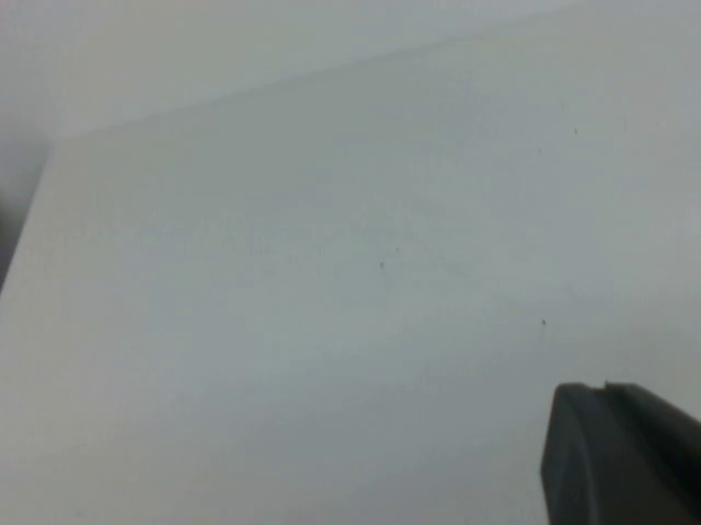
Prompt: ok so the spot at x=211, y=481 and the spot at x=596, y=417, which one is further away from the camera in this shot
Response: spot at x=211, y=481

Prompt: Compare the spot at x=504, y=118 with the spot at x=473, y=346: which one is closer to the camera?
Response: spot at x=473, y=346

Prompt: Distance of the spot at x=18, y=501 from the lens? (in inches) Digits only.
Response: 12.2

